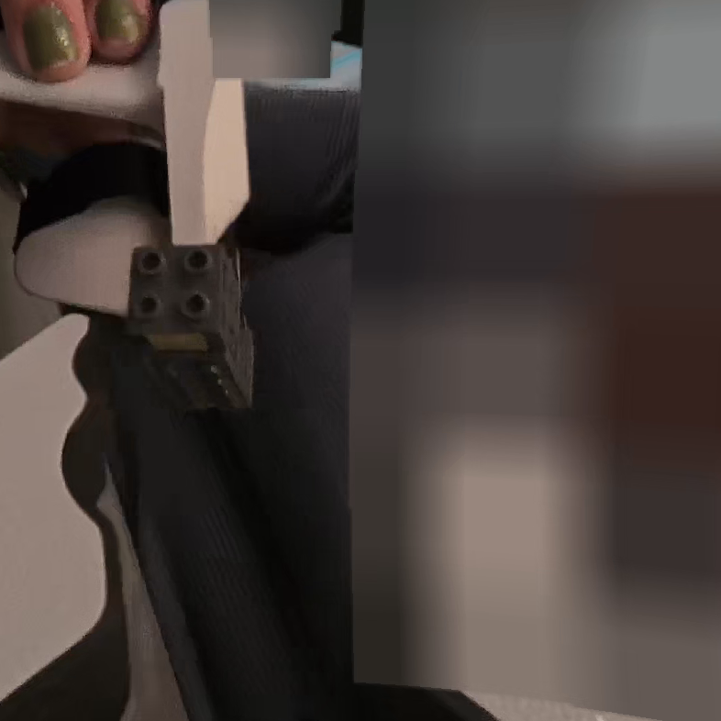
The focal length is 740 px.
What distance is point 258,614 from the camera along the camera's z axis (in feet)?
1.11

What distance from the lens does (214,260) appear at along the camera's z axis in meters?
0.12

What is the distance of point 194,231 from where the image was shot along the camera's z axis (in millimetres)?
131

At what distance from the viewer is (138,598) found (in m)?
0.29

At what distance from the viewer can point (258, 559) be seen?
346 mm

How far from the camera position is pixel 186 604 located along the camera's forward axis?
1.128 feet
